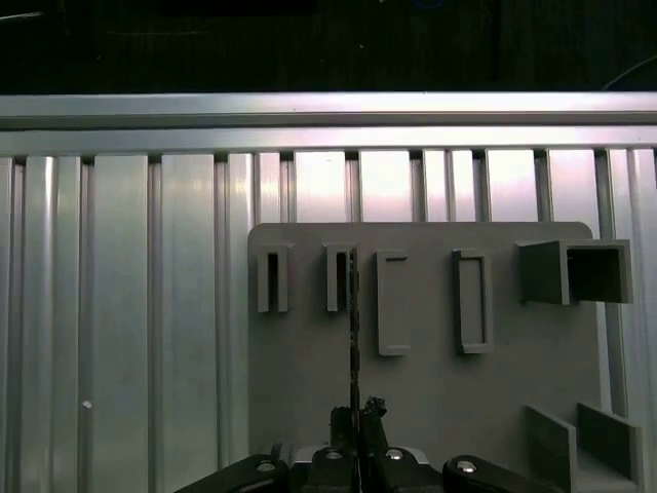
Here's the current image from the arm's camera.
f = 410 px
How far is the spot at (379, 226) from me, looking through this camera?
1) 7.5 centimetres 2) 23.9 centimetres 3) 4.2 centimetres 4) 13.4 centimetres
2)
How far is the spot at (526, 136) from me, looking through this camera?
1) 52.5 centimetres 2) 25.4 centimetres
2)
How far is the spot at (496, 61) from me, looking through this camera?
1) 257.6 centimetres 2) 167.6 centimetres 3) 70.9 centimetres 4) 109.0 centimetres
4)
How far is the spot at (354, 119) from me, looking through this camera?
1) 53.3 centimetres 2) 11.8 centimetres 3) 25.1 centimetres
3)
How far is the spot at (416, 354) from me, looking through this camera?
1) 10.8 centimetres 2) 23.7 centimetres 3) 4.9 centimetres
2)
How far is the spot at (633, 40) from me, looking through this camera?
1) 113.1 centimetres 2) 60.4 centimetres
1)
